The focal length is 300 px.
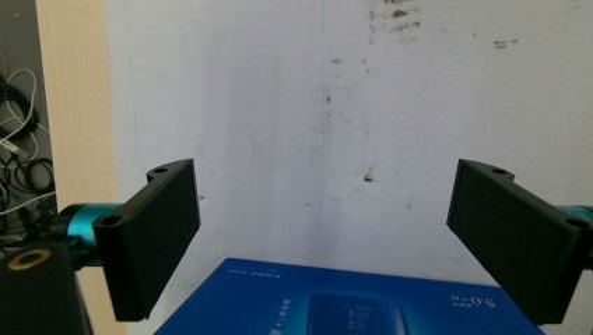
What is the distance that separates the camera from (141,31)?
274mm

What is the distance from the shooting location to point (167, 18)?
0.880 feet

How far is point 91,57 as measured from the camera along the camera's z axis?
0.305 metres

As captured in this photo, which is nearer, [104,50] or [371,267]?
[371,267]

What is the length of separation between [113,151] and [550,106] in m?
0.380

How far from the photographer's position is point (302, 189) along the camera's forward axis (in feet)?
0.882

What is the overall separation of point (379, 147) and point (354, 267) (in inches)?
4.31

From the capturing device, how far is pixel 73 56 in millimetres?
309

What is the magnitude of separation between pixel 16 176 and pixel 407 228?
136.0 cm

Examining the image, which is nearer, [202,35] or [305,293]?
[305,293]

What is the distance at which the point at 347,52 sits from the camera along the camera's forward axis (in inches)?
9.76

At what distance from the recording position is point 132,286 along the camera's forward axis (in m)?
0.071

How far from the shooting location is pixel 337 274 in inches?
10.38

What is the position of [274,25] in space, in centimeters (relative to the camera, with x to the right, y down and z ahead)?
(-1.7, -11.9, 25.4)

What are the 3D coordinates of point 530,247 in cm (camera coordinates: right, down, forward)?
(5.5, 1.9, 7.1)

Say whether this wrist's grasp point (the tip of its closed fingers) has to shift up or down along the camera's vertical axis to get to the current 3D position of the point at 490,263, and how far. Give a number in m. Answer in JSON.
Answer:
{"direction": "down", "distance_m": 0.021}

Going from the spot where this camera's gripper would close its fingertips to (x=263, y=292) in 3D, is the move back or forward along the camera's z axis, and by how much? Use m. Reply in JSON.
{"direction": "forward", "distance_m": 0.118}

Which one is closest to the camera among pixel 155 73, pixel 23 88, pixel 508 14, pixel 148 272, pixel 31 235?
pixel 148 272

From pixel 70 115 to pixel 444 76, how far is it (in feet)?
1.196

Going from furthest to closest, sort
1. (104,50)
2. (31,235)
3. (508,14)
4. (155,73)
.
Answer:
(31,235) → (104,50) → (155,73) → (508,14)

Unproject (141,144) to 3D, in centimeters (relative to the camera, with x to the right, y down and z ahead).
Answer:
(-14.6, -2.1, 28.8)

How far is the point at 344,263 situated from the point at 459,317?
96 mm

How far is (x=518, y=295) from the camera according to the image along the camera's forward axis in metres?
0.075

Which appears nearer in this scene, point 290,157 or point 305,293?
point 305,293

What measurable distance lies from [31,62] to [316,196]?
120.8 centimetres

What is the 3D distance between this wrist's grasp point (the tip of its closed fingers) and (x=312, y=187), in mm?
155

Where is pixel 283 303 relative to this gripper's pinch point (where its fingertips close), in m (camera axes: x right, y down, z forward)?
(-0.019, 0.092, 0.105)
